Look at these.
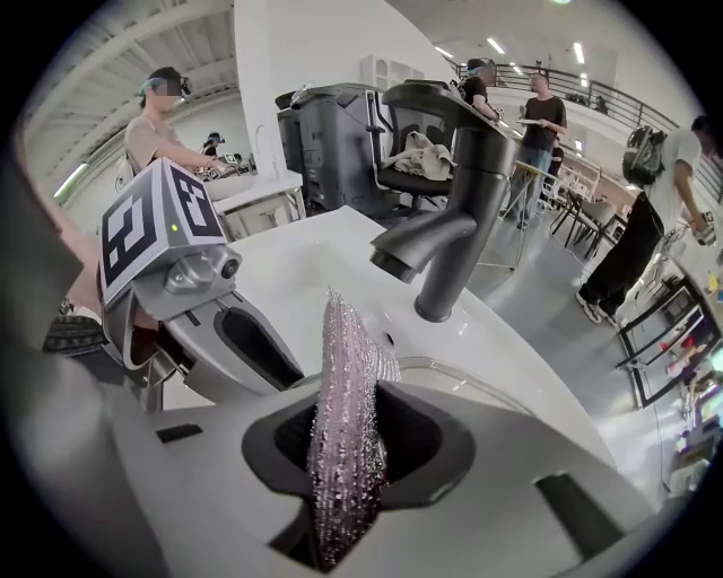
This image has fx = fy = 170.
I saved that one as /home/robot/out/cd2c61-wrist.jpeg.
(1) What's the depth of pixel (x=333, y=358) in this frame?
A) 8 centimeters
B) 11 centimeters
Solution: A
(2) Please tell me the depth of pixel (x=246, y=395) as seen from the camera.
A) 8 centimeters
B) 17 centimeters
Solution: A
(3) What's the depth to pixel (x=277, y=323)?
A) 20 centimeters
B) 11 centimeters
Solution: A
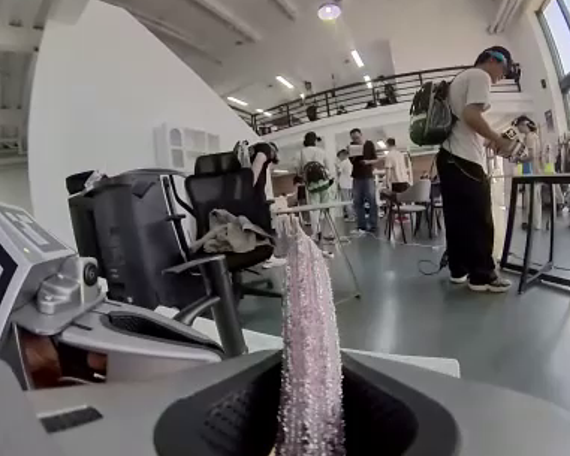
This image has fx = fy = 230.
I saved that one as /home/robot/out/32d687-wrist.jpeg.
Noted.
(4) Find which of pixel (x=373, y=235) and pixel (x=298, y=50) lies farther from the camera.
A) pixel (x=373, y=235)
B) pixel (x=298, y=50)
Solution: B
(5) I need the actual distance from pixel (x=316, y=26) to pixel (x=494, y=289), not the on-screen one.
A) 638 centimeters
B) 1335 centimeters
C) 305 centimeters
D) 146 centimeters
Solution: A
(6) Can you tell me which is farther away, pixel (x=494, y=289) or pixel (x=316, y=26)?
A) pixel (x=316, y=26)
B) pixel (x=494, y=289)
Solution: A
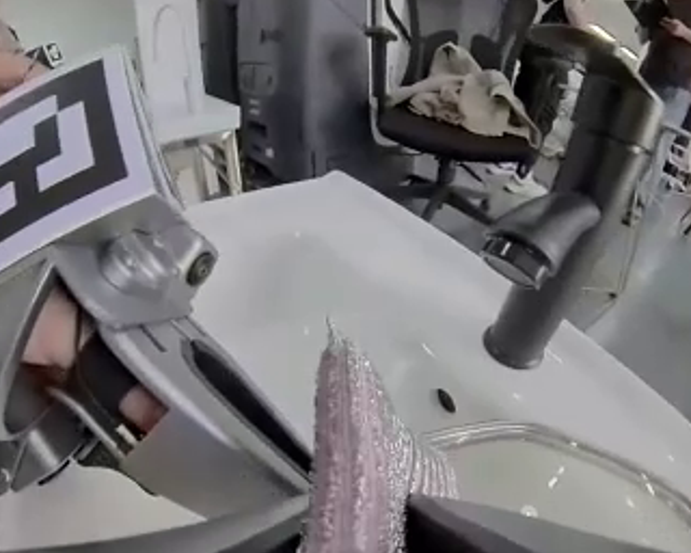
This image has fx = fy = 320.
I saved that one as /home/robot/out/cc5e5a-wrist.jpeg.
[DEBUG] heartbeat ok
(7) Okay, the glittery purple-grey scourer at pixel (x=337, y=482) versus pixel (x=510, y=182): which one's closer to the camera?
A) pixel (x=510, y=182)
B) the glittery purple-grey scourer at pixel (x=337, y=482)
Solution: B
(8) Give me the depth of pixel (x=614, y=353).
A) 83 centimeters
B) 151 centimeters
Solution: A
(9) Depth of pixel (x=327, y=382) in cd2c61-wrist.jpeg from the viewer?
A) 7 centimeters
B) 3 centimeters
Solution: A
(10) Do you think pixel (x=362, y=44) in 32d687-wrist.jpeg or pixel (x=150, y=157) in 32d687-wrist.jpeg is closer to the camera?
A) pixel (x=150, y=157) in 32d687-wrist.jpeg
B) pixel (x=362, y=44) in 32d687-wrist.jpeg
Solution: A
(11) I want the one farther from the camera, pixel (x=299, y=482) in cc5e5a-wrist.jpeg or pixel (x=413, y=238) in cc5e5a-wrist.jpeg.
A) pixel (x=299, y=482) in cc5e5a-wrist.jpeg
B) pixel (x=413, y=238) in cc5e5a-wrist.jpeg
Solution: B
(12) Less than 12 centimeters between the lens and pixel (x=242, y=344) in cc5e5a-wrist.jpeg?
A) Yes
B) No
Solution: B
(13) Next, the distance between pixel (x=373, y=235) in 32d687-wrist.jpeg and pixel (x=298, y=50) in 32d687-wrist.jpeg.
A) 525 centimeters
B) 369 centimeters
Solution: A
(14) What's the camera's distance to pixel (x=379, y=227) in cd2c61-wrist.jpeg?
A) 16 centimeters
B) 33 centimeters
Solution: B
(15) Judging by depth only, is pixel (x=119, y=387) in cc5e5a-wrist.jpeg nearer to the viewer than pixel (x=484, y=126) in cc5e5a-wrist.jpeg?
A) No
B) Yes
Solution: B
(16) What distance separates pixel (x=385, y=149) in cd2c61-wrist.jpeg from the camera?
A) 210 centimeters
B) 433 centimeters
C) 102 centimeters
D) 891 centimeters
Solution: C
